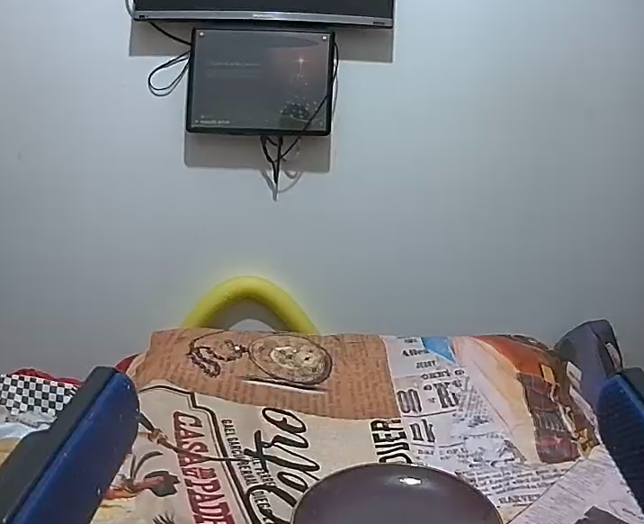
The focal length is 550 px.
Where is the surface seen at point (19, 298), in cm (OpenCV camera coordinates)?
(-92.8, 12.8, 151.5)

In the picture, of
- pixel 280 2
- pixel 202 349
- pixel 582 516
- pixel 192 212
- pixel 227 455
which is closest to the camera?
pixel 582 516

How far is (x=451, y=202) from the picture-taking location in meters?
1.593

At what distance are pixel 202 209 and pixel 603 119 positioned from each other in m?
1.283

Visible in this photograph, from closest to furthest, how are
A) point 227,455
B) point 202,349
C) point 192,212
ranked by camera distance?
point 227,455
point 202,349
point 192,212

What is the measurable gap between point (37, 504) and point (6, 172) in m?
1.652

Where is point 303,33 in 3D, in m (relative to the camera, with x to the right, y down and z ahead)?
(-0.056, -0.600, 1.378)

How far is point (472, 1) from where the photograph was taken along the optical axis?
4.829 feet

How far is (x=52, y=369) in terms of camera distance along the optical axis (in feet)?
5.157

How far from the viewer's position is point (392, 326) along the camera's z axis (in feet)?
5.439

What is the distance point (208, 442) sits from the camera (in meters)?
0.623

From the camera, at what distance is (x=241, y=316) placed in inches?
62.05

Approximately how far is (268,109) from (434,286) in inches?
28.15

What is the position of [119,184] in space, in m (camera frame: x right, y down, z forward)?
(-0.577, -0.210, 1.485)

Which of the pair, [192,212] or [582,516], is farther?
[192,212]

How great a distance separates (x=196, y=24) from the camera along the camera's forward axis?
1.370 meters

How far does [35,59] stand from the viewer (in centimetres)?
138.3

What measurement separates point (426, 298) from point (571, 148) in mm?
664

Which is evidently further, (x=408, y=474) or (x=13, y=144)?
(x=13, y=144)

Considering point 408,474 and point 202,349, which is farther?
point 202,349

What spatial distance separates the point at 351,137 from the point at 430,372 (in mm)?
883

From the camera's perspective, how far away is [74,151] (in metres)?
1.451

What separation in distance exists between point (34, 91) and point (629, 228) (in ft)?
6.377
